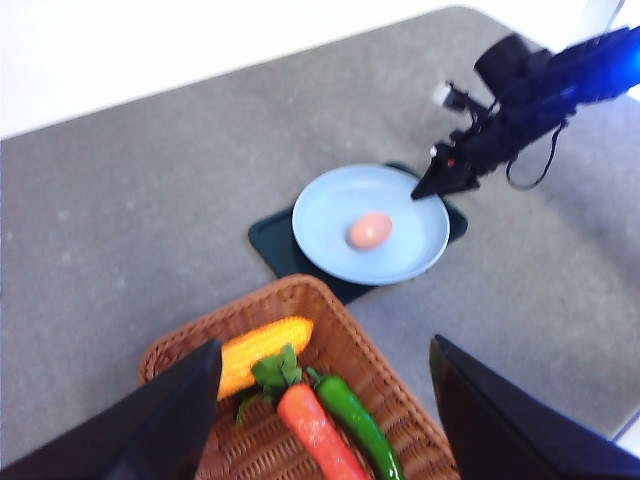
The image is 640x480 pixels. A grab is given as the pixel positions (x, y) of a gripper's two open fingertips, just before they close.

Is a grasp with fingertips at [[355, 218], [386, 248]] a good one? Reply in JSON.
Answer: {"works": true}

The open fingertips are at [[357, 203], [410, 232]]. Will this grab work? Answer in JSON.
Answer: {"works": false, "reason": "slips"}

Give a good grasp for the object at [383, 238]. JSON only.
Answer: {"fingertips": [[342, 219], [396, 249]]}

